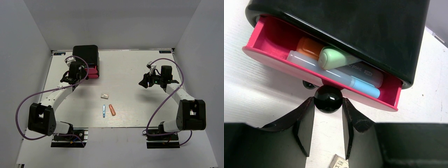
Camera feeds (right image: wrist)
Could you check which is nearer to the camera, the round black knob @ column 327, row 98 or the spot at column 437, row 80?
the round black knob @ column 327, row 98

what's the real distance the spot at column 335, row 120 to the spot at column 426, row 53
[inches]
about 15.5 inches

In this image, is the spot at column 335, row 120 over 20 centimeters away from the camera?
yes

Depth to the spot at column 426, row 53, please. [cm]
about 46.3 centimeters

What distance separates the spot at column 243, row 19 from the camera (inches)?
about 9.8 inches

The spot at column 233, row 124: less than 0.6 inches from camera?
no

